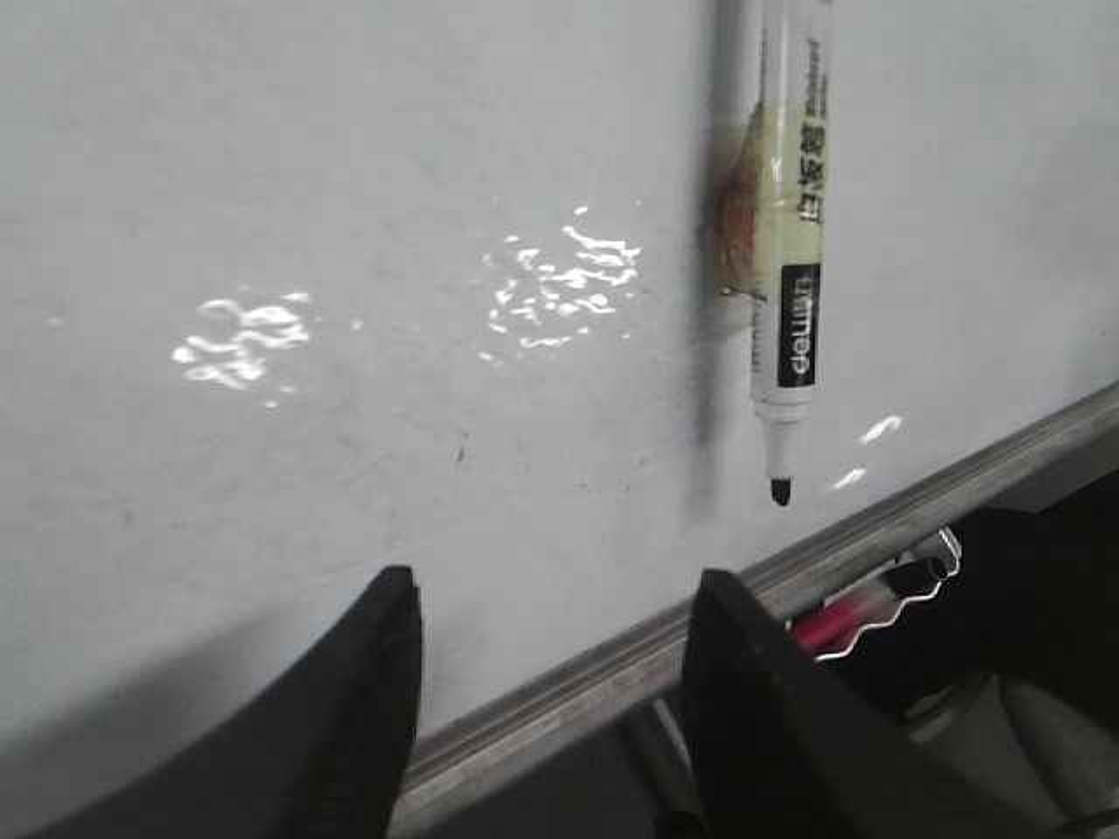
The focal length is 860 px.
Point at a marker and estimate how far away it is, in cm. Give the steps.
Location: (771, 210)
Edges: (722, 249), (820, 254)
Size in pixels = sqrt((820 - 722)**2 + (254 - 249)**2) = 98 px
Actual size ~ 2.4 cm
Depth = focal length * actual size / size in pixels = 860 * 2.4 / 98 = 21.1 cm
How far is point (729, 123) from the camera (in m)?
0.217
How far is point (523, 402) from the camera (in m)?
0.197
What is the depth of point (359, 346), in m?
0.170
